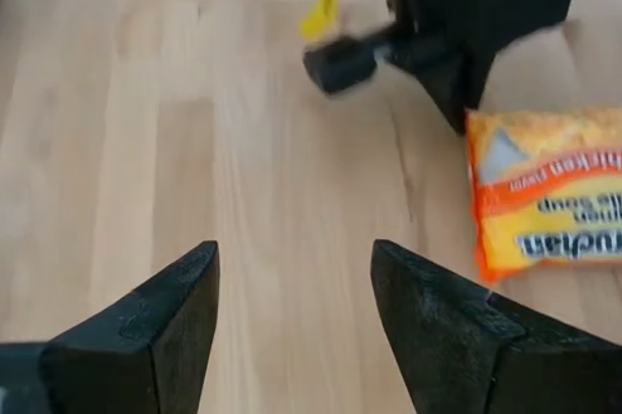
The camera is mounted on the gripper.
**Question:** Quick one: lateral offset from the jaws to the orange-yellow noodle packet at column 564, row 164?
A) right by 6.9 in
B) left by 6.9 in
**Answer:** A)

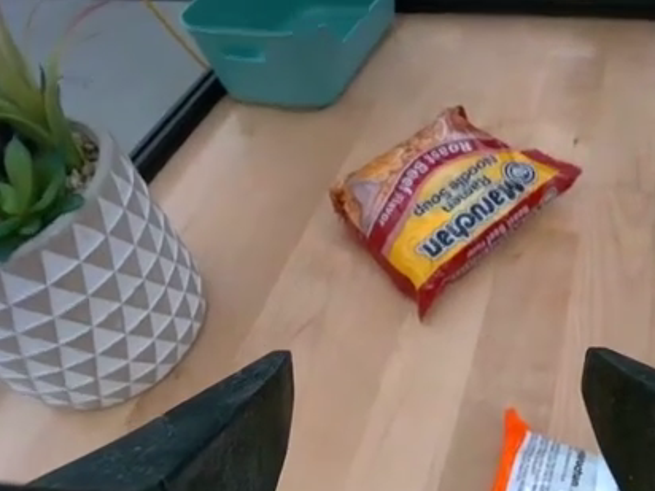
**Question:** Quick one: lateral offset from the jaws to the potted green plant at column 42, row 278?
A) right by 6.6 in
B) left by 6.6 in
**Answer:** B)

